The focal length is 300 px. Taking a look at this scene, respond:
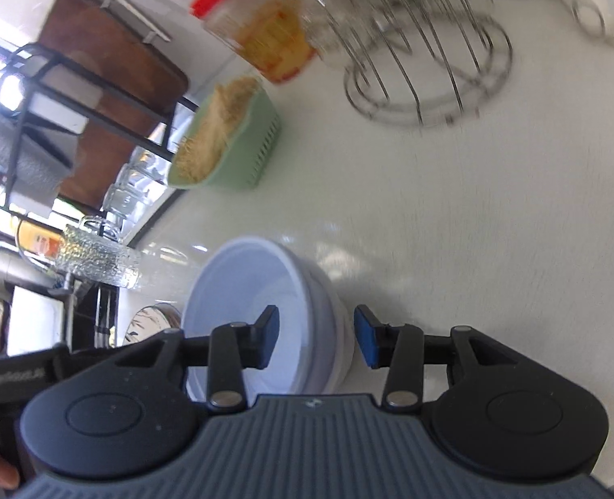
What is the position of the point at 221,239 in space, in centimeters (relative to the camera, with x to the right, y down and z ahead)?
(-9.5, -1.0, 32.2)

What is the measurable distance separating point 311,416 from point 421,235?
158 mm

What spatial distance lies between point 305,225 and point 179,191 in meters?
0.27

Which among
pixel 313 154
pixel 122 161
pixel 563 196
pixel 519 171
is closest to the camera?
pixel 563 196

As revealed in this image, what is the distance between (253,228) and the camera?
293mm

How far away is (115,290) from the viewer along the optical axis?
0.73 meters

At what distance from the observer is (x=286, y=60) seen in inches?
12.75

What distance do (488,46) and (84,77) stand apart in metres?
0.47

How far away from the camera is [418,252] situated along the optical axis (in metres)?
0.18

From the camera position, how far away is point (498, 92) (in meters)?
0.17

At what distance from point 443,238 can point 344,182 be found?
0.10 meters

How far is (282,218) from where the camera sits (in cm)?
27.1

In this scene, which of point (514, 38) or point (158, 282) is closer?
point (514, 38)

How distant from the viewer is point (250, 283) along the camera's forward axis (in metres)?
0.18

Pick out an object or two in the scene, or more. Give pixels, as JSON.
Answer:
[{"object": "bowl", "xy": [258, 310]}]

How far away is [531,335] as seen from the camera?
0.12 meters

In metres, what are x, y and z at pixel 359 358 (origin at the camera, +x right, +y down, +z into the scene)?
(0.035, 0.072, 0.187)

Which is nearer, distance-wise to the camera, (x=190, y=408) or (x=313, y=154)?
(x=190, y=408)
